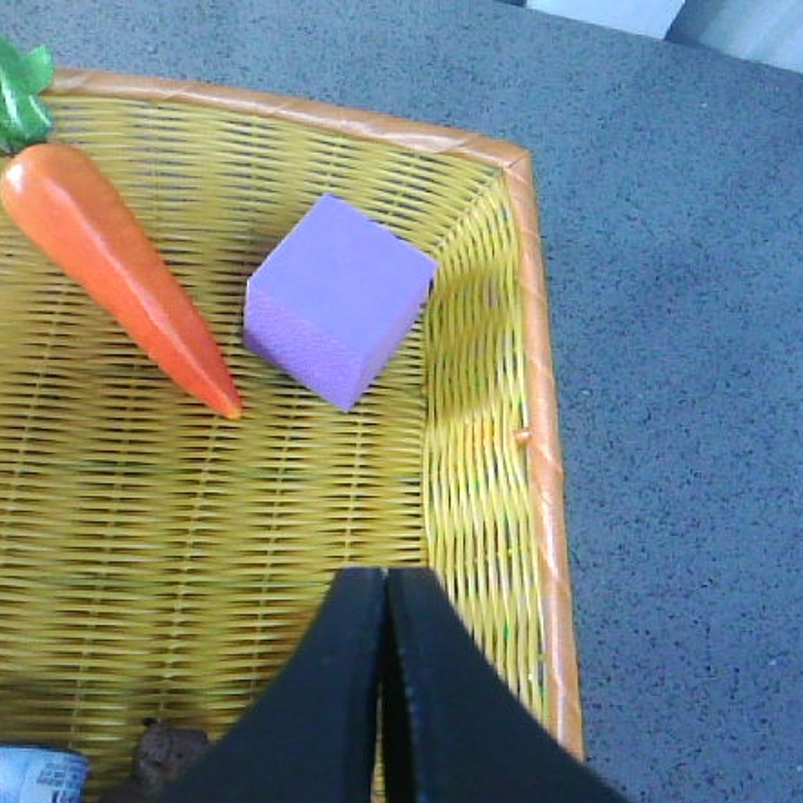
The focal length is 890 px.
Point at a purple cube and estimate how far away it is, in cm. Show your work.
Location: (337, 295)
Edges: (285, 370), (382, 225)
Apparent size = sqrt((382 - 285)^2 + (370 - 225)^2) = 174 px
Actual size ≈ 7.7 cm
Distance = focal length * actual size / apparent size = 890 * 7.7 / 174 = 39.4 cm
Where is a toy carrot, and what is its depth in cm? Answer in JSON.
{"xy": [57, 195], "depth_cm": 36.4}
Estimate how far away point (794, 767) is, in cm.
40.8
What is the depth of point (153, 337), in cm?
38.2
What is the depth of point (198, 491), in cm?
38.8
